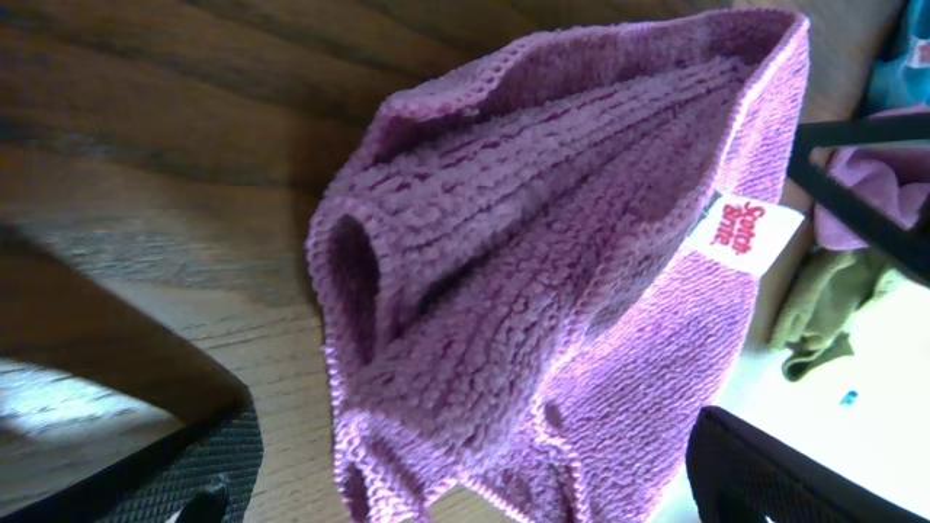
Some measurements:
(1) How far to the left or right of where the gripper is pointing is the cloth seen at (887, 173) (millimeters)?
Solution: Something like 279 millimeters to the right.
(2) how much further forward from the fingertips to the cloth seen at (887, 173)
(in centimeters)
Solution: Around 23.5 centimeters forward.
